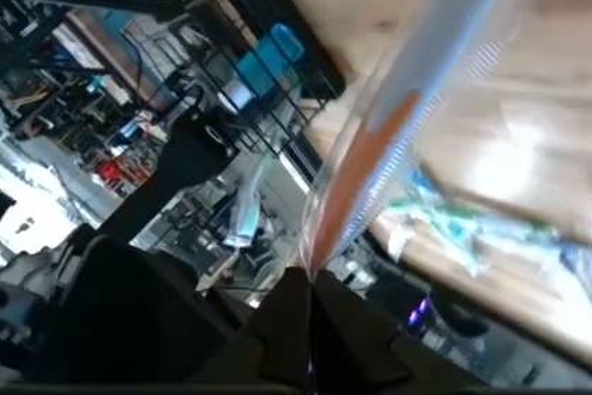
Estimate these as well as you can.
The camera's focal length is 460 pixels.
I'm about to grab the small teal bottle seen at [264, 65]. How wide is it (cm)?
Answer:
3.8 cm.
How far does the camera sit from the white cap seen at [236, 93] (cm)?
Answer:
42.5 cm.
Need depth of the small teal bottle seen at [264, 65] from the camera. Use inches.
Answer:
16.4 in.
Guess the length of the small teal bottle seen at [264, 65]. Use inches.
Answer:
3.6 in.
